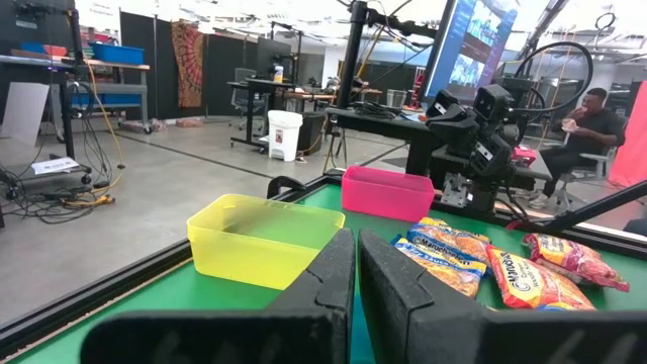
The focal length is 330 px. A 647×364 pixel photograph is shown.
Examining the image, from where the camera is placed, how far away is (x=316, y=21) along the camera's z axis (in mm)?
4998

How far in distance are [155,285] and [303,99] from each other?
4.778 metres

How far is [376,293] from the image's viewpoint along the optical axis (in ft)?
0.262

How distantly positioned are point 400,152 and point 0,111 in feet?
15.204

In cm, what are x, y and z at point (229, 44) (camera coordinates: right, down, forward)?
(-170.1, -247.5, 575.0)

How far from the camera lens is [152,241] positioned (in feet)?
6.891

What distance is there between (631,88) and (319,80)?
416.6 cm

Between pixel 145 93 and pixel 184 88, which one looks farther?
pixel 184 88

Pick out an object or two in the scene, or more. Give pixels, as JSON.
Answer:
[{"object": "yellow bin", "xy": [263, 238]}]

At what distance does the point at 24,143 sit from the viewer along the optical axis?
297.4 cm

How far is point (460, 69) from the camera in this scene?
3.590 feet

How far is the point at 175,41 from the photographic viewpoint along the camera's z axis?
16.858 feet

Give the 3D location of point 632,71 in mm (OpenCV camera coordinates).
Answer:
(3862, -1438, 4096)

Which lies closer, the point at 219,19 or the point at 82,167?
the point at 82,167

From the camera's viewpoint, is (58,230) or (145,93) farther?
(145,93)

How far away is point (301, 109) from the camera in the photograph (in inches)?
197.86

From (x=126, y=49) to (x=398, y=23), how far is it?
4.135 meters

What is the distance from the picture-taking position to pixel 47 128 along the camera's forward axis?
3571 mm
